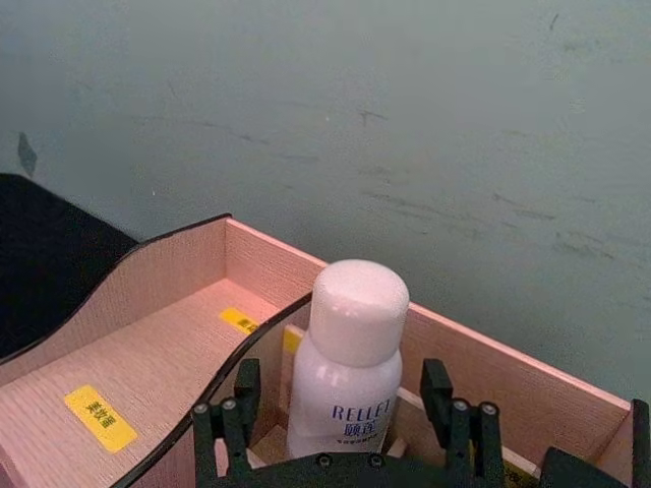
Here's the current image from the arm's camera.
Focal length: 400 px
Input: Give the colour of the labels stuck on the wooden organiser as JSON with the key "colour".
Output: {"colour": "yellow"}
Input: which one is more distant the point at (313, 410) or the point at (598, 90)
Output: The farther one is the point at (598, 90).
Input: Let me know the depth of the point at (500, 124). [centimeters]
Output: Its depth is about 25.0 centimeters.
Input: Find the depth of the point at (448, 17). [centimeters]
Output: The point at (448, 17) sits about 24.5 centimeters away.
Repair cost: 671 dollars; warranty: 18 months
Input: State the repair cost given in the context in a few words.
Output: 671 dollars
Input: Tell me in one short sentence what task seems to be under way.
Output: A gripper seems to be picking up an item from a storage box or placing it there.
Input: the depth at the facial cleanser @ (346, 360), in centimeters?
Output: Roughly 14.3 centimeters from the viewpoint.
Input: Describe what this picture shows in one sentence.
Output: A white bottle stands between the black jaws of a gripper in a wooden organiser with labelled compartments, in front of a scuffed wall.
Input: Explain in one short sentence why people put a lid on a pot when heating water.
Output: A lid traps heat and steam, so the water boils faster.
